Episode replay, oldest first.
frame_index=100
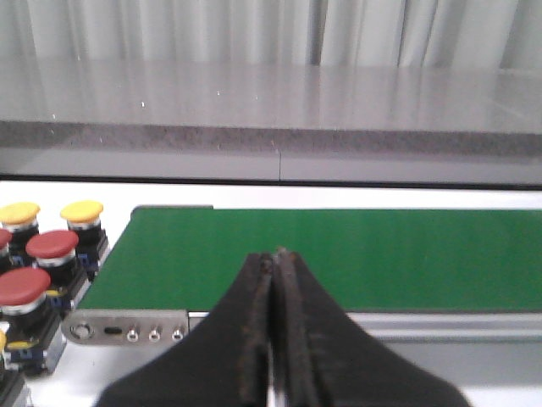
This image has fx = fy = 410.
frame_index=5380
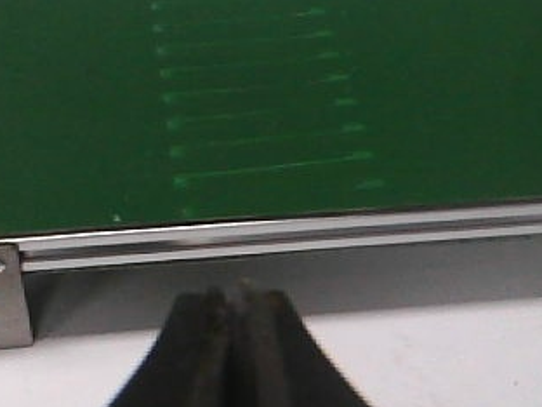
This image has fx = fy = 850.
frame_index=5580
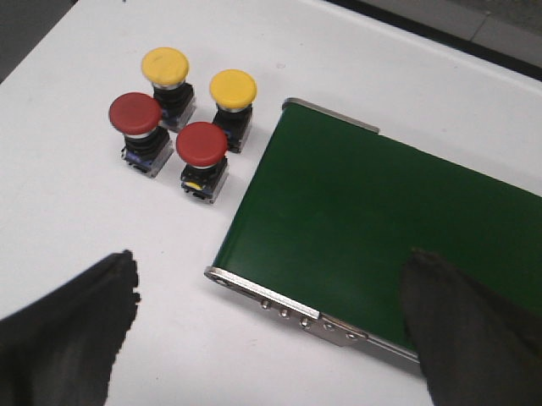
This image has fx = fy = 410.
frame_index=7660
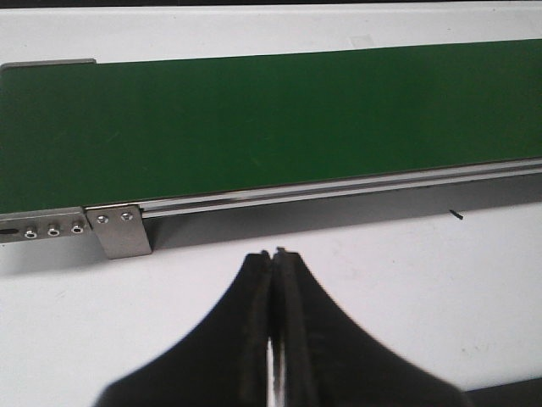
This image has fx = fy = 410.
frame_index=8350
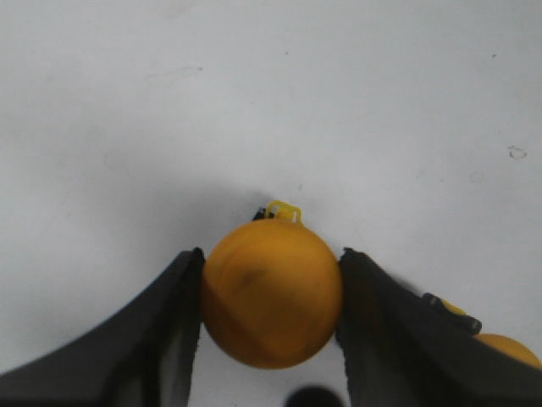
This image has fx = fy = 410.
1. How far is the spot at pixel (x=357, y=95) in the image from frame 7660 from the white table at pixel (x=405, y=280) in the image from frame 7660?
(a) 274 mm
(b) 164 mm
(b) 164 mm
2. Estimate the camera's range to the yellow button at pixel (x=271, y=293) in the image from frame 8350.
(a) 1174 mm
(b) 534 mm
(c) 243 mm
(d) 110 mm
(d) 110 mm
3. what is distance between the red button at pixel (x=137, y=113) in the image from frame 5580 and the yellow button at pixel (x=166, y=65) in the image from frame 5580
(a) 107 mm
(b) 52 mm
(b) 52 mm
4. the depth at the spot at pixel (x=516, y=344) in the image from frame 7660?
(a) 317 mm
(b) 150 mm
(a) 317 mm
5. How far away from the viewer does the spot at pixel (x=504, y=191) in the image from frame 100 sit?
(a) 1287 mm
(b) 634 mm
(b) 634 mm
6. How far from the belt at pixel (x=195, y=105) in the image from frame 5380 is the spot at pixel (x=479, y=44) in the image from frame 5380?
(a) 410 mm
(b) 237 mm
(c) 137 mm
(c) 137 mm
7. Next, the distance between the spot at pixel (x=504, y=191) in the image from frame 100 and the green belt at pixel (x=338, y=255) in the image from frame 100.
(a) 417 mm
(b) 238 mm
(a) 417 mm
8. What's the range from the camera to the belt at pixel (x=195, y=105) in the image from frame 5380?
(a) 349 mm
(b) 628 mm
(a) 349 mm
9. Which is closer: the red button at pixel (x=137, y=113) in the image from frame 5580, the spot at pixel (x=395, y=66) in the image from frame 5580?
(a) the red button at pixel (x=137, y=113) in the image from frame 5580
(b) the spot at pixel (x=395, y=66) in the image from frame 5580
(a) the red button at pixel (x=137, y=113) in the image from frame 5580
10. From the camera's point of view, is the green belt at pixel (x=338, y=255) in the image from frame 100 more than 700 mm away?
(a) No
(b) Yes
(a) No
